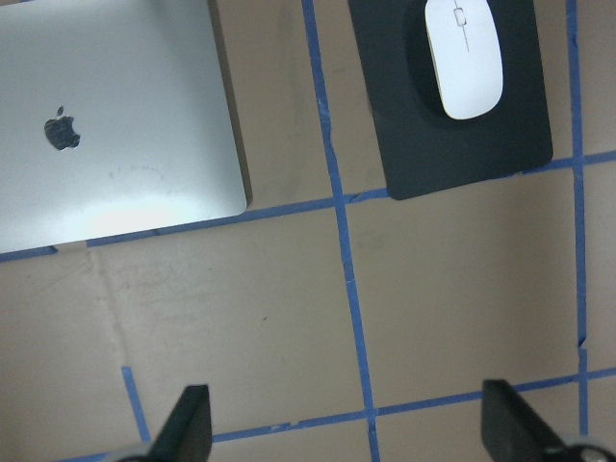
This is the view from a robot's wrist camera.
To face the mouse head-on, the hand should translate 12.0 cm to the right and 20.4 cm up.
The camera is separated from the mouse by 38.6 cm.
